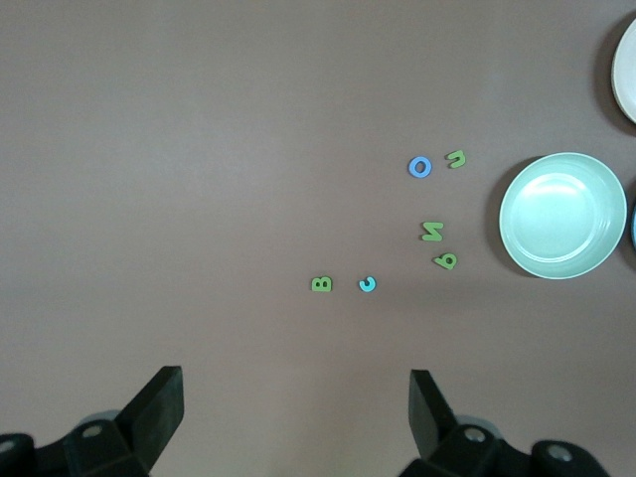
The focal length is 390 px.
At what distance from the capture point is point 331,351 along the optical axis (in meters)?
0.652

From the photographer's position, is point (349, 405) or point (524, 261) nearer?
point (524, 261)

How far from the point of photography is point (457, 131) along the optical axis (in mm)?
604

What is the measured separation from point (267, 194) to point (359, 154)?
15.8cm

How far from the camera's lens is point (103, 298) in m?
0.639

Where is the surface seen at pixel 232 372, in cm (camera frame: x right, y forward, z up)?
(-15.2, 65.7, -22.1)

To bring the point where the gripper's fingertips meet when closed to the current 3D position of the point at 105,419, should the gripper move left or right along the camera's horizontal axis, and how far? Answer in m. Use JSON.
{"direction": "left", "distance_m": 0.052}

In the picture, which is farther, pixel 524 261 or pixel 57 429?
pixel 57 429

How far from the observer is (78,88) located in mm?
595

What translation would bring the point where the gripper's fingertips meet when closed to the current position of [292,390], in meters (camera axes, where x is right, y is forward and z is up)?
(-0.039, 0.497, -0.191)

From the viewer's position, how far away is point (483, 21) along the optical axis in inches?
22.93

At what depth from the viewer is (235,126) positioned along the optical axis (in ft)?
1.978

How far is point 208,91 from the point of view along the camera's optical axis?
1.954 feet

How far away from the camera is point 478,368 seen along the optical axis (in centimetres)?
65.6

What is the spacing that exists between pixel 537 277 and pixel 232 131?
551mm

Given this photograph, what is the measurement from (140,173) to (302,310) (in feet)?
1.123

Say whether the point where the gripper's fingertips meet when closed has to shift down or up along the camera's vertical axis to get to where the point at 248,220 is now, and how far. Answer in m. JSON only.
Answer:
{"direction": "up", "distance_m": 0.099}

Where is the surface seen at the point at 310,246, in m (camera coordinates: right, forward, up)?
(-0.017, 0.628, -0.007)

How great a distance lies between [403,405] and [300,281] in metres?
0.283

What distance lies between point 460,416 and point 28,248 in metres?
0.784

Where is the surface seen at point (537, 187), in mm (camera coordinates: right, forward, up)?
(345, 611, 89)

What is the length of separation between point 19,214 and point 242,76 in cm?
42.7

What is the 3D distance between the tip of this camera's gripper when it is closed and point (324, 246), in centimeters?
46.8

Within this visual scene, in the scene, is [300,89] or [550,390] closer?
[300,89]

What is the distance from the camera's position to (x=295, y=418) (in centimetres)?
66.9
